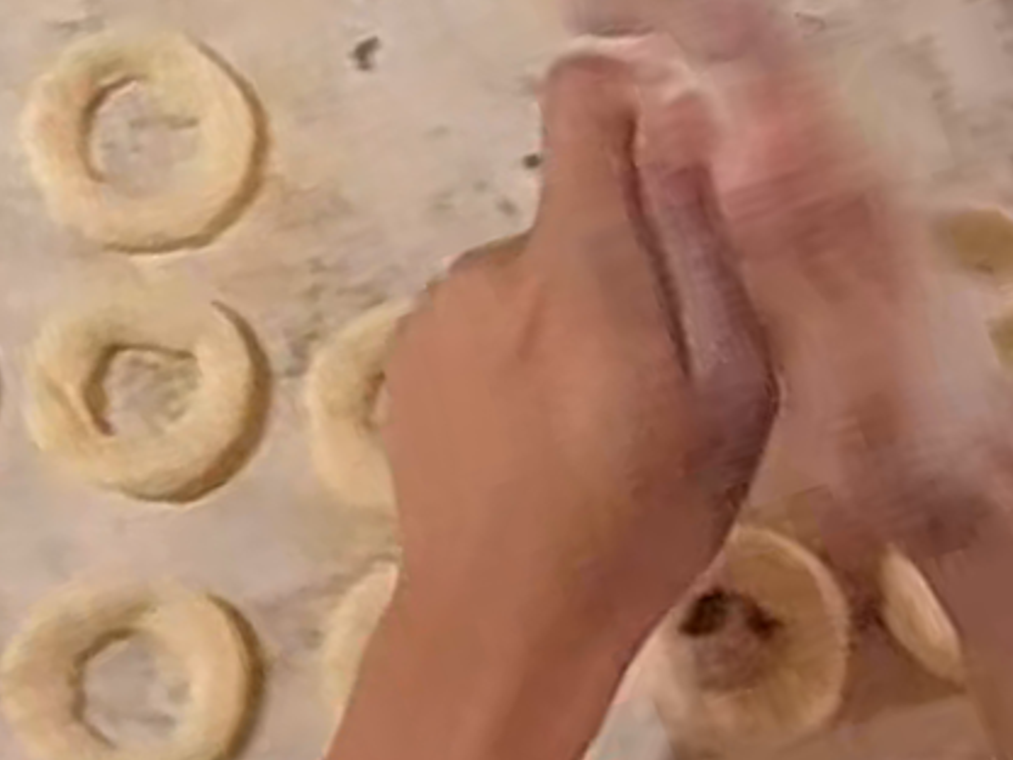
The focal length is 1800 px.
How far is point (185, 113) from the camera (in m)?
0.55
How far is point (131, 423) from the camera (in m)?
0.52
